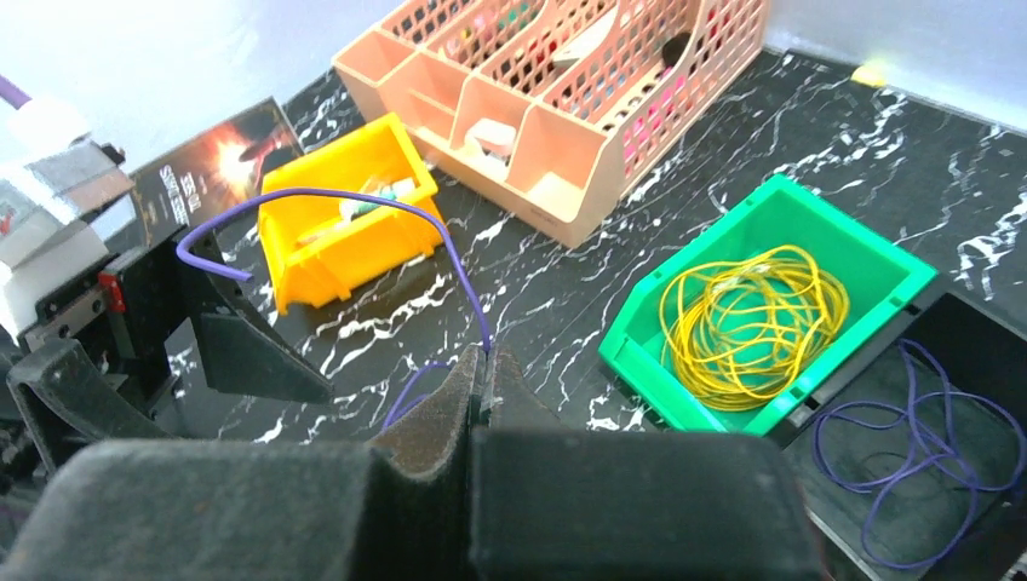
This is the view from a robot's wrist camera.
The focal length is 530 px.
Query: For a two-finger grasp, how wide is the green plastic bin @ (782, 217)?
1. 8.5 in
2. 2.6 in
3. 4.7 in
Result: 3
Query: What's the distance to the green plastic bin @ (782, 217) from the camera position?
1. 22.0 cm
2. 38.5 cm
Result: 2
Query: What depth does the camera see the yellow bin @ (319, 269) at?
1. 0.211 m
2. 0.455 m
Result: 2
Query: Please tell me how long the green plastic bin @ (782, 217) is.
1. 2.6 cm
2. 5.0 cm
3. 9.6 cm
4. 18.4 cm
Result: 4
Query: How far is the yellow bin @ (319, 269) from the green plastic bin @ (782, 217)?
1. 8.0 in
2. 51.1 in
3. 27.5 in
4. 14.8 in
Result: 4
